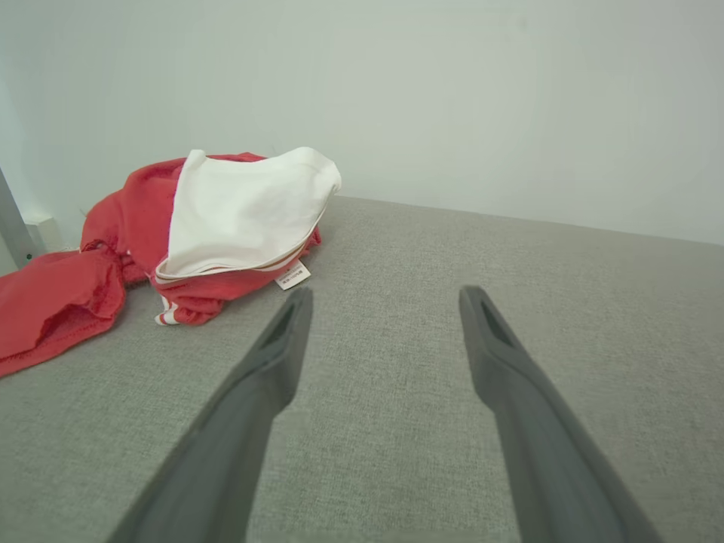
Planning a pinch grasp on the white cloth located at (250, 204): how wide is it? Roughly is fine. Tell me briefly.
The real-world width of the white cloth located at (250, 204) is close to 11 centimeters.

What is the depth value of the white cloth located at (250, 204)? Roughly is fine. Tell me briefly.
The white cloth located at (250, 204) appears at a camera distance of 29 centimeters.

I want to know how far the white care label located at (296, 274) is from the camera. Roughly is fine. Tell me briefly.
The camera is separated from the white care label located at (296, 274) by 31 centimeters.

